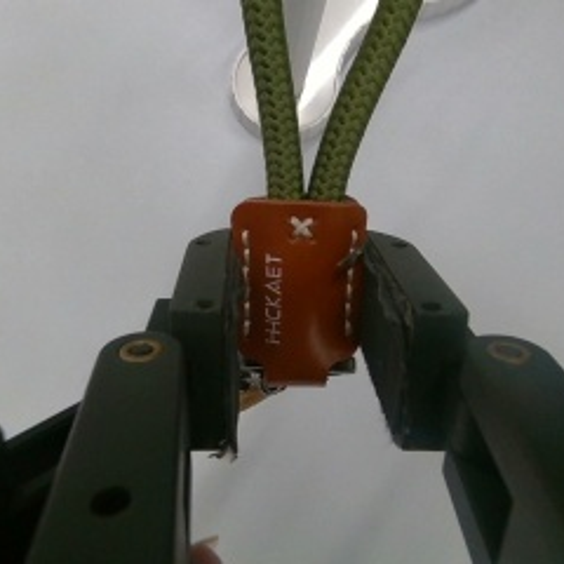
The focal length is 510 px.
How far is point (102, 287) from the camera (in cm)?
26.5
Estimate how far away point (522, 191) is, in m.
0.29
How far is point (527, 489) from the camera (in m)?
0.06
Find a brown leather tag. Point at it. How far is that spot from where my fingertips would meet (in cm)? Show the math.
Where the fingertips would meet: at (288, 260), depth ≈ 10.8 cm
Brown leather tag: at (297, 238), depth ≈ 9.7 cm
Ahead = object depth − fingertip depth = 9.7 − 10.8 = -1.1 cm
Right of the fingertips ≈ 0.1 cm
Down from the fingertips ≈ -0.4 cm
Distance = √(ahead² + right² + down²) = √((-1.1)² + 0.1² + (-0.4)²) = 1.2 cm
